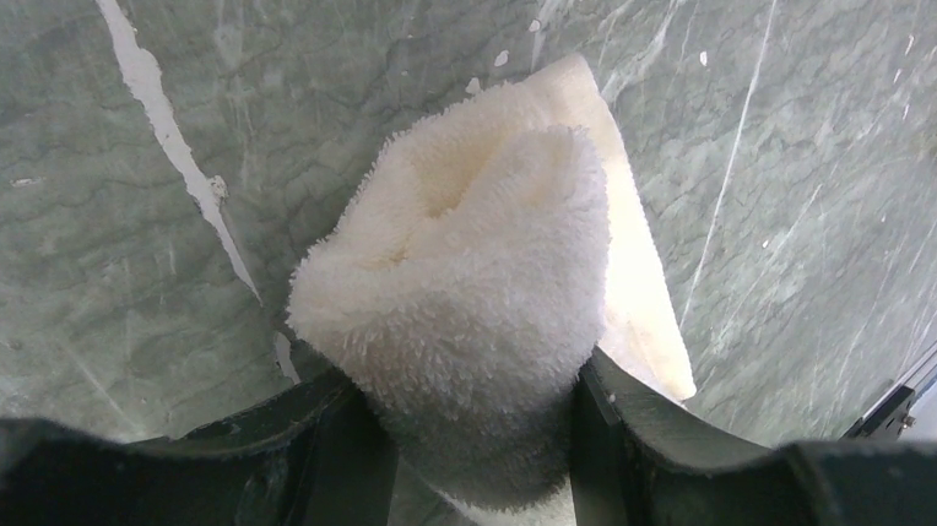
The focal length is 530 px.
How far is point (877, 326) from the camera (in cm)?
39.4
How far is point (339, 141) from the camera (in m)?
0.123
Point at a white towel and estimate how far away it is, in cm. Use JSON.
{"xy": [481, 263], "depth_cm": 9.7}
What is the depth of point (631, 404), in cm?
8.9
